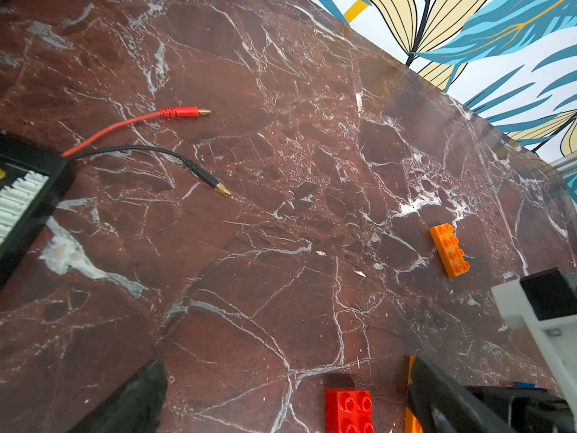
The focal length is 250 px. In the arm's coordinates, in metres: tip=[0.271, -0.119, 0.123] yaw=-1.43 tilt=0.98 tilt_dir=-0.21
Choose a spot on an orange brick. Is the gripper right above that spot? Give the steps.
Orange brick: at (445, 240)
Going straight down, the gripper lands at: (217, 358)
Error right in the image ≈ 0.274 m
Error up in the image ≈ 0.124 m
Image right, in the arm's axes = (cos(yaw), sin(yaw)) = (cos(-1.43), sin(-1.43)) = (0.140, -0.990)
Image up, in the arm's axes = (-sin(yaw), cos(yaw)) = (0.990, 0.140)
Move = error right × image right + error up × image up = 0.274 × (0.140, -0.990) + 0.124 × (0.990, 0.140) = (0.161, -0.254) m
New position = tip + move = (0.271, -0.119) + (0.161, -0.254) = (0.432, -0.373) m
Distance to move = √(0.161² + (-0.254)²) = 0.301 m
Lined up (within 0.02 m)? 0.301 ≥ 0.02, so no
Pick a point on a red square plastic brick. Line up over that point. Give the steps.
Red square plastic brick: at (350, 428)
Going straight down, the gripper lands at: (217, 358)
Error right in the image ≈ 0.099 m
Error up in the image ≈ -0.045 m
Image right, in the arm's axes = (cos(yaw), sin(yaw)) = (cos(-1.43), sin(-1.43)) = (0.140, -0.990)
Image up, in the arm's axes = (-sin(yaw), cos(yaw)) = (0.990, 0.140)
Move = error right × image right + error up × image up = 0.099 × (0.140, -0.990) + (-0.045) × (0.990, 0.140) = (-0.031, -0.104) m
New position = tip + move = (0.271, -0.119) + (-0.031, -0.104) = (0.240, -0.223) m
Distance to move = √((-0.031)² + (-0.104)²) = 0.109 m
Lined up before the move (within 0.02 m)? 0.109 ≥ 0.02, so no
